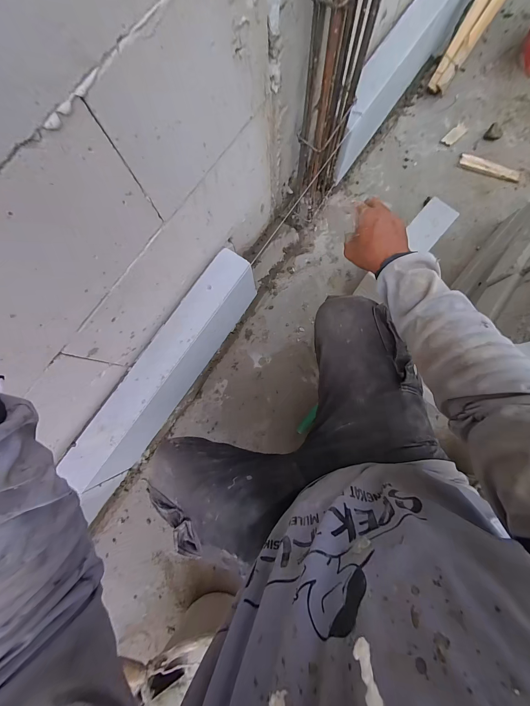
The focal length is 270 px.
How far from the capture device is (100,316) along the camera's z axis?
456mm

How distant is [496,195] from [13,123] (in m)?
1.21

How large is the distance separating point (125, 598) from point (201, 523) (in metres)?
0.55

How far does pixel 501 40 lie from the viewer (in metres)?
0.96

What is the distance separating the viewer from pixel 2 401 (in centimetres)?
16.9

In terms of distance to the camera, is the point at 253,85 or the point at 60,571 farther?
the point at 253,85

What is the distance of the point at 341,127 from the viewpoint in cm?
64.8

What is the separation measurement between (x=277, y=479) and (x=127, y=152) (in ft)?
1.69

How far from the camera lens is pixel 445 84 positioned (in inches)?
35.00

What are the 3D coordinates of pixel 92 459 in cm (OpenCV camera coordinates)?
(-36.0, 22.4, 57.2)

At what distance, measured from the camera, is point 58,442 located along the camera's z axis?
57.6 cm

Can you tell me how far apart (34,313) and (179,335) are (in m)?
0.27

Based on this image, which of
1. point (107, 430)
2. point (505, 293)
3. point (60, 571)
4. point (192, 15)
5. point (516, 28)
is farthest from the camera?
point (516, 28)

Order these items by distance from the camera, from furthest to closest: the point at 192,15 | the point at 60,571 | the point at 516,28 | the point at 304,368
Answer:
the point at 516,28, the point at 304,368, the point at 192,15, the point at 60,571

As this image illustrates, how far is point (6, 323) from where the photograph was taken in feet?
1.06

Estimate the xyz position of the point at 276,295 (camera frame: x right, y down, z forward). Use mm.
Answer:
(38, -180, 838)

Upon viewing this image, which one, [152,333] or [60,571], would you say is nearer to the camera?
[60,571]

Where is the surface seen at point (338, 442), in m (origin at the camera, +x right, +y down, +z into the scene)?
(0.126, 0.153, 0.460)

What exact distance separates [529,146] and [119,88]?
4.157 feet

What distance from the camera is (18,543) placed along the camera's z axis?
0.578 ft

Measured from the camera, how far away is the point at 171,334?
1.958 feet

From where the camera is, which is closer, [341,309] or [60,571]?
[60,571]

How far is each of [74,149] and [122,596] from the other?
102.3cm
